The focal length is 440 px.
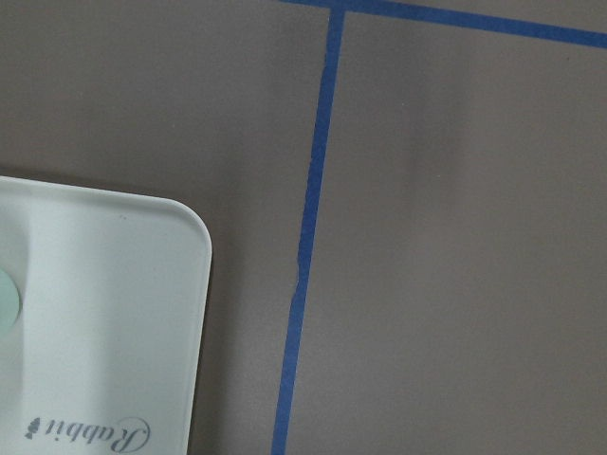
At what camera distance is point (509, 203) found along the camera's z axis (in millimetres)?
312

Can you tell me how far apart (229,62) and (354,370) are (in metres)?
0.236

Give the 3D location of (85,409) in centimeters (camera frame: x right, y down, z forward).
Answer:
(-15.7, 13.3, 31.4)

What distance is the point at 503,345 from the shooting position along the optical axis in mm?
321

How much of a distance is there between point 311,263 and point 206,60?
15.9 centimetres

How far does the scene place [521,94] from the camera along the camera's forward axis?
306 millimetres

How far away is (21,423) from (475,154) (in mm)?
378

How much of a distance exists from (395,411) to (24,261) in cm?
28.7

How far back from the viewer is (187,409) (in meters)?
0.315

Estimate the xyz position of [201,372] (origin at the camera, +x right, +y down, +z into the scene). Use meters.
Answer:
(-0.074, 0.106, 0.316)

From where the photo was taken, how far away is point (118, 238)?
30.5 cm

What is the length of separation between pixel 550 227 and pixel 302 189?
181mm

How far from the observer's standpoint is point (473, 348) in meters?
0.321

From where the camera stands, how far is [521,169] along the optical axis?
311 millimetres

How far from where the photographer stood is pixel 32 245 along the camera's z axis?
0.304 meters

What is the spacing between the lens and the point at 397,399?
0.322m

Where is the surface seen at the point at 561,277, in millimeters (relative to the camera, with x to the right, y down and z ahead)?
(187, 37, 318)

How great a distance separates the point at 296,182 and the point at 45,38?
0.646 ft
